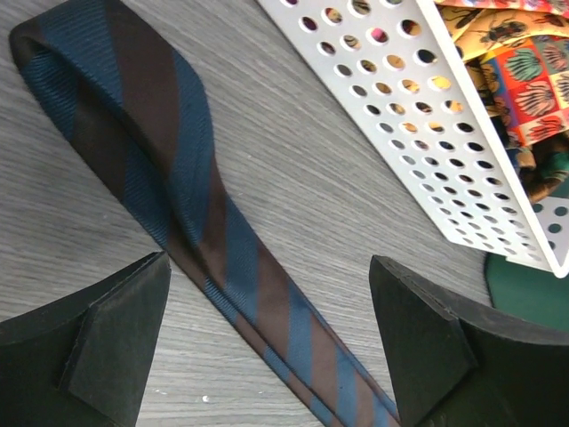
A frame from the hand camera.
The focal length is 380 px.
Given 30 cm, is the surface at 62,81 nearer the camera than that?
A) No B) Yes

B) Yes

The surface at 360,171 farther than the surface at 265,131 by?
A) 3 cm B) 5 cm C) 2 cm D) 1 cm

B) 5 cm

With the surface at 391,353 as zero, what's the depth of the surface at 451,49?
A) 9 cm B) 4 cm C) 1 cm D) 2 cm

D) 2 cm

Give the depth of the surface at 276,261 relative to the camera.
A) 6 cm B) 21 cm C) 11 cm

B) 21 cm

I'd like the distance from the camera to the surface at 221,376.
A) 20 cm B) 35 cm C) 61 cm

A) 20 cm

